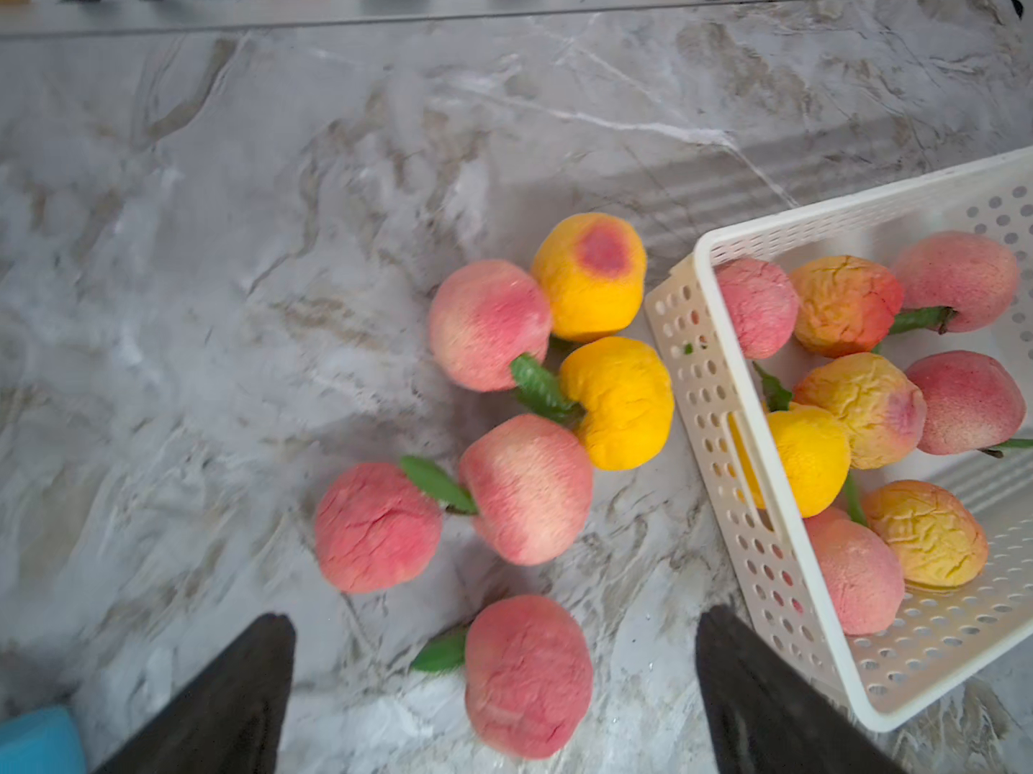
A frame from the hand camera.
**Determine the physical width of the pink peach at <492, 313>. Round it. Use a full sentence.**
Measured across, the pink peach at <492, 313> comes to 0.07 metres.

**From this vantage point, how far off is the wrinkled yellow-orange peach at <861, 388>? Round it. Use a full sentence.**
From the viewpoint of this photo, the wrinkled yellow-orange peach at <861, 388> is 0.30 metres away.

**Along the viewing direction, how far away is the pink peach at <492, 313>? Round it. Use a full sentence.**
In this image, the depth of the pink peach at <492, 313> is roughly 0.25 metres.

